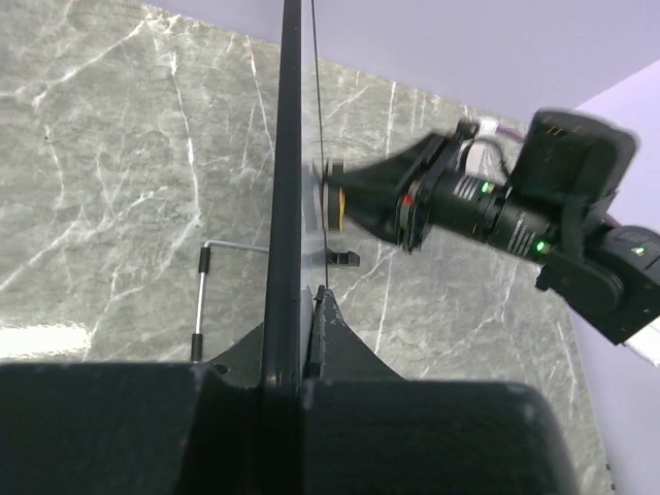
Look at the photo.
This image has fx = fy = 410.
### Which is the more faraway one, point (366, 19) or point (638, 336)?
Point (366, 19), I'd say.

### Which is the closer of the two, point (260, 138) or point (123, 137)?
Point (123, 137) is nearer the lens.

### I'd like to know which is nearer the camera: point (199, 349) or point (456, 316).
Point (199, 349), I think.

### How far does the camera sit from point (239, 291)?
Point (239, 291) sits about 42.5cm away.

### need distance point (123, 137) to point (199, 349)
About 22.7cm, straight-line.

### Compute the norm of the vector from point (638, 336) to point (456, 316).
It comes to 29.6cm.

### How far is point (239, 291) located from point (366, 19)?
About 38.6cm.

